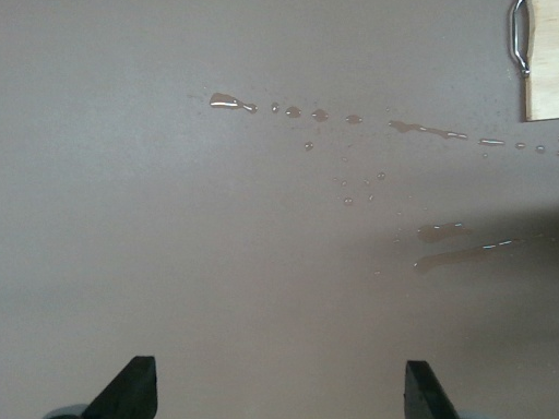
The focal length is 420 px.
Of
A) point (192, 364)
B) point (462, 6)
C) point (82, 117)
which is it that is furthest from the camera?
point (192, 364)

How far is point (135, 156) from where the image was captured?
0.605 meters

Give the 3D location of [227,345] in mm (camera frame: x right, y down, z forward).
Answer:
(-78, 207, 641)

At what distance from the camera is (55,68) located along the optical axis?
593 mm

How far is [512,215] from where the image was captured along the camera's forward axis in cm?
58.6

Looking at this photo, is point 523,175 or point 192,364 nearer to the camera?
point 523,175

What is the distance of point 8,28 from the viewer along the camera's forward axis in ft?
1.932

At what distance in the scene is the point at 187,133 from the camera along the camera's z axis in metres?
0.596

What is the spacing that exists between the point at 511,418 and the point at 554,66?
530 millimetres

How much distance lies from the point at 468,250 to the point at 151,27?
0.537 meters

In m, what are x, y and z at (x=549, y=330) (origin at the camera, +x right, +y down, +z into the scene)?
(0.411, 0.184, 0.608)

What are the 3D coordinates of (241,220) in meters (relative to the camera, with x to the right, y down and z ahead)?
(-0.053, 0.017, 0.611)

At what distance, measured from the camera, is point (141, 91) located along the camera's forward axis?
0.591 m

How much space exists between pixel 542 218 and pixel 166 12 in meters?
0.593

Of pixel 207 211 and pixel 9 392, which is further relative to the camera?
pixel 9 392

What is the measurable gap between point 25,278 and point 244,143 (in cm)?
38.1

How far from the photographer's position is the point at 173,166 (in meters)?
0.604

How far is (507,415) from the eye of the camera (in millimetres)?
632

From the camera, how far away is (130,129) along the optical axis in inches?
23.61

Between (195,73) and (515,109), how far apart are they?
1.442 ft

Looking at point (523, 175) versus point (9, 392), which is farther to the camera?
point (9, 392)

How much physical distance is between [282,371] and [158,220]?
293 mm

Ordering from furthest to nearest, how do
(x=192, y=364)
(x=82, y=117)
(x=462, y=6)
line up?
(x=192, y=364)
(x=82, y=117)
(x=462, y=6)
